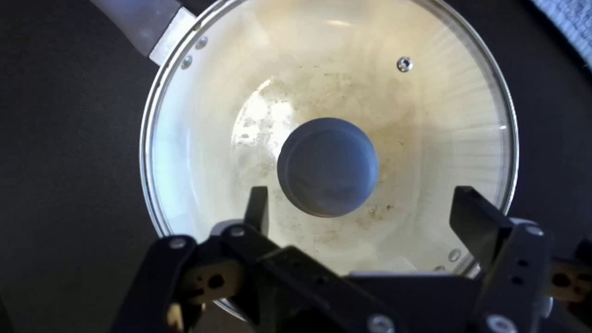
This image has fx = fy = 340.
**Which of point (187,54) or point (40,90) is the shorter distance from the camera?**
Between point (187,54) and point (40,90), the lens is nearest to point (187,54).

**Estimate how far from the lens point (419,287) is.**
Measured from the camera, point (419,287) is 9.2 centimetres away.

**point (425,160) further from lens than point (478,285)
True or false?**
True

**How far do you reckon point (478,285) is from point (407,303)?**
In the real scene, point (478,285) and point (407,303) are separated by 2.3 centimetres, point to point.

**Estimate how far from the lens point (407,303) is.**
The image puts point (407,303) at a depth of 8.6 centimetres.

**Between point (461,253) and point (187,54), how far is it?**
The distance separating point (187,54) and point (461,253) is roughly 25.2 centimetres.

**Estimate how far from the lens point (461,253) is.**
The z-distance from the camera to point (461,253) is 25.5 centimetres.

